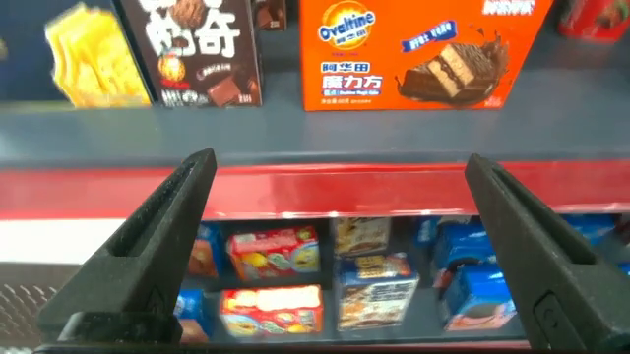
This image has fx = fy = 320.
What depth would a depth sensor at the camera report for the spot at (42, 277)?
231mm.
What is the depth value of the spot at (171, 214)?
90mm.
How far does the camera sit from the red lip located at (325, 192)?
231mm.
